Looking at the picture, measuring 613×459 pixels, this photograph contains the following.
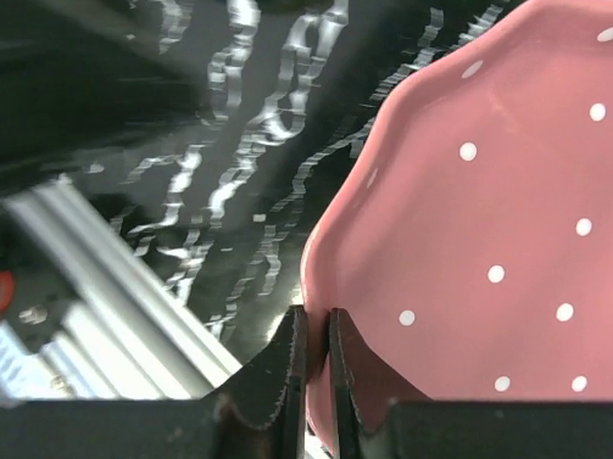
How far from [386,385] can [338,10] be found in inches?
9.51

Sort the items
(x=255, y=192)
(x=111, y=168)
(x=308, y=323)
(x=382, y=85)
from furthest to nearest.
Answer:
(x=111, y=168) → (x=255, y=192) → (x=382, y=85) → (x=308, y=323)

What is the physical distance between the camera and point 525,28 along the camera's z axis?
141 mm

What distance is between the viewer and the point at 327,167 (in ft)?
0.89

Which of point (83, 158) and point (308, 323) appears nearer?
point (83, 158)

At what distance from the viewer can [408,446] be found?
0.03 meters

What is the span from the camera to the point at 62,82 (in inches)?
3.89

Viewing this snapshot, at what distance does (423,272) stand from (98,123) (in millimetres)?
105

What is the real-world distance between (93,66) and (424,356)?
12.9 cm

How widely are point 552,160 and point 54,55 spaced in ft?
0.47

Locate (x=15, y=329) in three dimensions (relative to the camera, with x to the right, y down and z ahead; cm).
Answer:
(-23.0, 7.9, 37.8)

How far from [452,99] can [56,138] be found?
10.9 cm

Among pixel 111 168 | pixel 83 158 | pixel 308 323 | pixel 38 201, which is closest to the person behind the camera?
pixel 83 158

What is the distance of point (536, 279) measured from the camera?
0.536 ft

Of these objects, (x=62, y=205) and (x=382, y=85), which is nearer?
(x=382, y=85)

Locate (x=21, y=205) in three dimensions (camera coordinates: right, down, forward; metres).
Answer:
(-0.226, -0.019, 0.386)

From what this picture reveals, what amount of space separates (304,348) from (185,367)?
0.22 meters

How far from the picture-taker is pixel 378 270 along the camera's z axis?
0.15 m

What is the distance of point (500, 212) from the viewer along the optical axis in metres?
0.16

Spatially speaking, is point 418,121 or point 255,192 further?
point 255,192

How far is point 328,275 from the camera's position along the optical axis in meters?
0.15

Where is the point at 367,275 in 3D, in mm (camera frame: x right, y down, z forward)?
(20, 15, 154)

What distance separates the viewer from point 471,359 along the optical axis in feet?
0.54
